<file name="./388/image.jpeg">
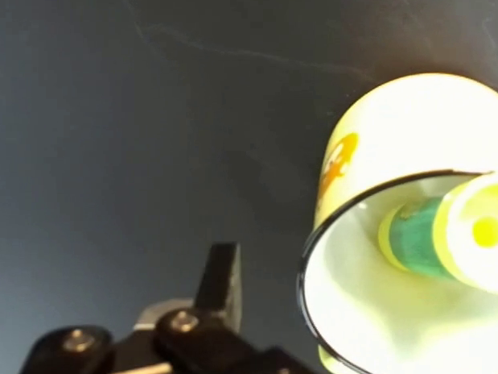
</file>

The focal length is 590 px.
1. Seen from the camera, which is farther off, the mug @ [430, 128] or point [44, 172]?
point [44, 172]
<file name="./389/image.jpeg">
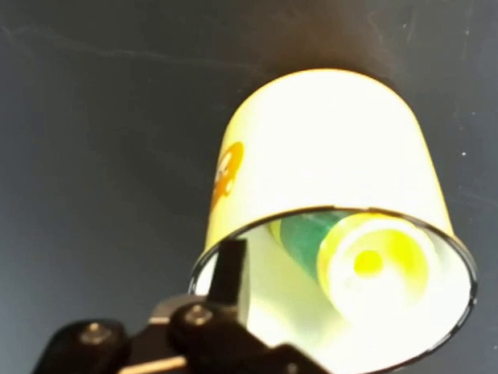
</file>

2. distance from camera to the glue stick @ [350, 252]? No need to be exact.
16cm
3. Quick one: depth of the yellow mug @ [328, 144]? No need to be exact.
19cm
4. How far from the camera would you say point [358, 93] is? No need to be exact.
22cm
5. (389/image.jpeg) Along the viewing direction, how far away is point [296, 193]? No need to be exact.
18cm
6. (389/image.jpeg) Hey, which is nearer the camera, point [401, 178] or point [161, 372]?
point [161, 372]
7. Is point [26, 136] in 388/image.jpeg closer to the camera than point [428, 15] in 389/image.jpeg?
nope
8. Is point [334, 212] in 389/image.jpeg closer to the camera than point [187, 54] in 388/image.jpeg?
yep
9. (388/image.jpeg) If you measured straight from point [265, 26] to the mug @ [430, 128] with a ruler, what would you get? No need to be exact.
9cm
